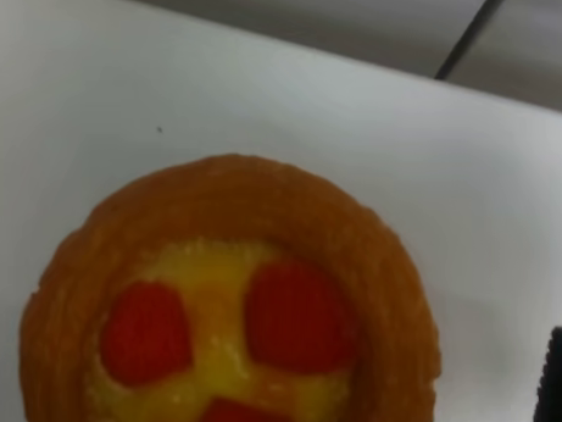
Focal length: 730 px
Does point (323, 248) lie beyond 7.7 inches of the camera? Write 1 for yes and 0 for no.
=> 0
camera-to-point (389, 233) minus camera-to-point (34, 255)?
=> About -1.2 inches.
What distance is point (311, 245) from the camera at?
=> About 5.0 inches.
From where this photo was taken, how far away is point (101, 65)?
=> About 6.3 inches.
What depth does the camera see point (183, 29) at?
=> About 6.3 inches.
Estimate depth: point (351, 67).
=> About 6.2 inches.
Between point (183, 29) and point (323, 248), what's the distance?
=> About 2.5 inches.
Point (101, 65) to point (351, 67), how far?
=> About 2.2 inches.
